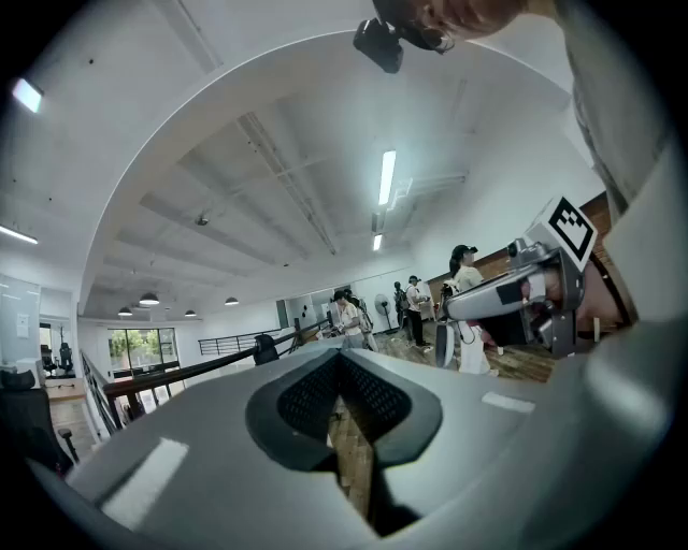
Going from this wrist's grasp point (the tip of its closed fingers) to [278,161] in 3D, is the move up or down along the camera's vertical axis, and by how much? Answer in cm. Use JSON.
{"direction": "up", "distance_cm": 166.1}

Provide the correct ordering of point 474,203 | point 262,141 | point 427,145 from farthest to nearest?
point 474,203 > point 427,145 > point 262,141

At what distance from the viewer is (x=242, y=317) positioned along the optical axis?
639.3cm

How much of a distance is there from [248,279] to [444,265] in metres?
7.547

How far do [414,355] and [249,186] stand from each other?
15.079 feet

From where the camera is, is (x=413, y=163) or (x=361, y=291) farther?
(x=361, y=291)

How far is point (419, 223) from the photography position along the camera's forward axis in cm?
488.2

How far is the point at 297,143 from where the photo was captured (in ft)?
6.309

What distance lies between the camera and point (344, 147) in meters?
2.152

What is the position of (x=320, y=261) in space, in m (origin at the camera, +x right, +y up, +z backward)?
(-0.900, 0.522, -6.667)

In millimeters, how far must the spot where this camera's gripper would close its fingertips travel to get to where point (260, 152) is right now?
2621

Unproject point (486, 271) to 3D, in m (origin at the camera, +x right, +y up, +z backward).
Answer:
(2.901, 0.058, -2.651)

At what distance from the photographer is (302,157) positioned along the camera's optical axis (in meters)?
2.180

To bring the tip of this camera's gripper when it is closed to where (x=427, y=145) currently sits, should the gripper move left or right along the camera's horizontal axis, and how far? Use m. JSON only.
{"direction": "right", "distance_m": 1.410}

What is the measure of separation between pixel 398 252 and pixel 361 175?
4182mm

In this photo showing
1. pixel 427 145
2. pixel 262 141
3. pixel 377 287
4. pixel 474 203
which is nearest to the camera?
pixel 262 141

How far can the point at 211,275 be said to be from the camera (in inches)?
216.13

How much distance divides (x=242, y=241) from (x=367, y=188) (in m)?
3.779

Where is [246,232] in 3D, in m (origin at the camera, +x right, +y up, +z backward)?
(-2.630, 1.144, -4.014)

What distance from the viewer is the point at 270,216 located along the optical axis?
11.963 ft

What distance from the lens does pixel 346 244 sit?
19.905 feet

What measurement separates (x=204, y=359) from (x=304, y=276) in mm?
6409

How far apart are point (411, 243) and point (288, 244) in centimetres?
460.8

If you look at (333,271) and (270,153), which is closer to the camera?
(270,153)

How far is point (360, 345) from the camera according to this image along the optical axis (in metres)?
2.427

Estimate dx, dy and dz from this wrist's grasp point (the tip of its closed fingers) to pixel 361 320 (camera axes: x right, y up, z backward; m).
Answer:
(0.301, -0.701, -2.444)

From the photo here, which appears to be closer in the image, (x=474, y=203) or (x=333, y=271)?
(x=474, y=203)
